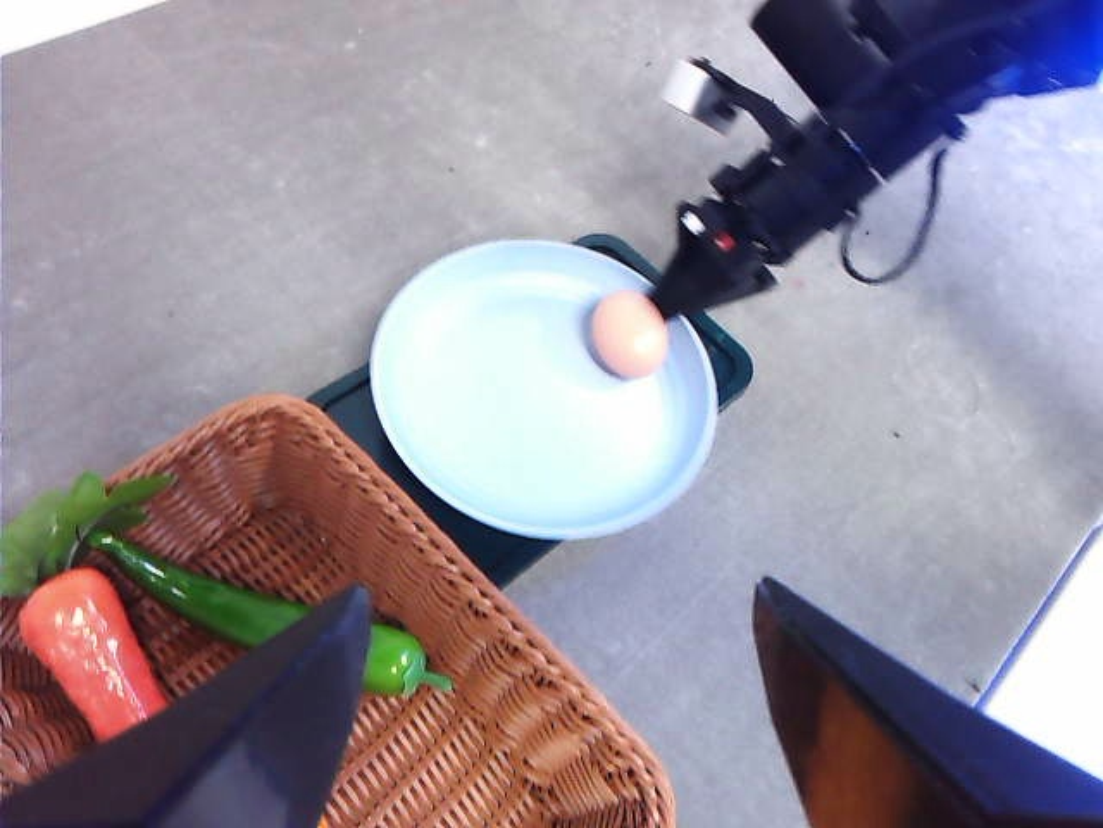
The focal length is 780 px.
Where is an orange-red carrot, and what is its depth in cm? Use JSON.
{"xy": [74, 625], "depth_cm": 33.3}
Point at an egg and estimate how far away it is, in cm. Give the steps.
Position in the image: (629, 337)
Opposite edges: (629, 290), (629, 376)
Size in the image = 376 − 290 = 86 px
Real size ≈ 5.9 cm
Distance from the camera = focal length × real size ÷ size in the image = 780 × 5.9 ÷ 86 = 53.5 cm
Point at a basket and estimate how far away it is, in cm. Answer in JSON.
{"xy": [278, 504], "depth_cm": 43.3}
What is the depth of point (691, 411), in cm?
50.3
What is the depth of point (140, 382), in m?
0.473
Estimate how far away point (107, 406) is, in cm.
46.3
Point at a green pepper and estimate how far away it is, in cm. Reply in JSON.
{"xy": [243, 616], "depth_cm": 37.5}
